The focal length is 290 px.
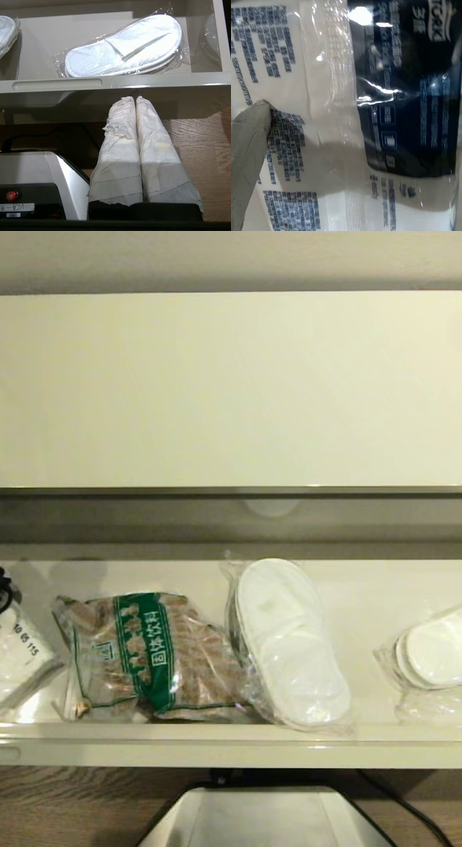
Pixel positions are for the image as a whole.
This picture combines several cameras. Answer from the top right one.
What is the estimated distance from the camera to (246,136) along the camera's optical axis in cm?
10.9

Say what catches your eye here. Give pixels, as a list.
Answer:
- pack (334,75)

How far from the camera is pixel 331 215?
0.138m

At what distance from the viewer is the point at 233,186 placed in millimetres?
92

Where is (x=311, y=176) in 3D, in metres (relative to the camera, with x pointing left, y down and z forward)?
(0.015, 0.028, 0.131)

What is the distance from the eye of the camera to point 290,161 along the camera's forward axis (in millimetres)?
130

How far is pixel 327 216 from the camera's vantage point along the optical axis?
139 millimetres

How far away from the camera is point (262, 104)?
0.127m

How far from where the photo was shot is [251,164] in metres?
0.105

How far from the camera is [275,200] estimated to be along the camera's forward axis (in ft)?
0.467
